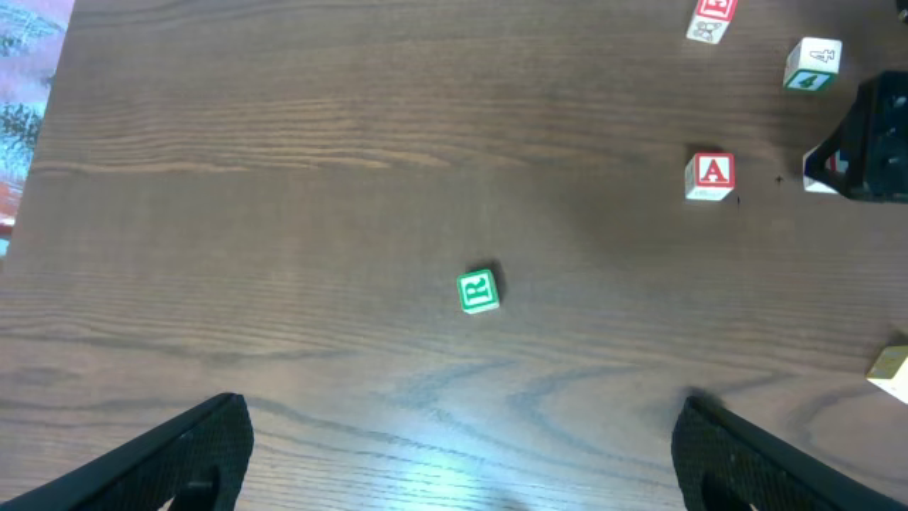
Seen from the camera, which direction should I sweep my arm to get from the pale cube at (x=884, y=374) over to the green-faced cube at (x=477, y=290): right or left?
Left
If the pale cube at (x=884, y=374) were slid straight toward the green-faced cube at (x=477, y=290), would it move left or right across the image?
Left
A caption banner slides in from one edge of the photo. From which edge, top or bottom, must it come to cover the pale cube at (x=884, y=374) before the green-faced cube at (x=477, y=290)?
Bottom
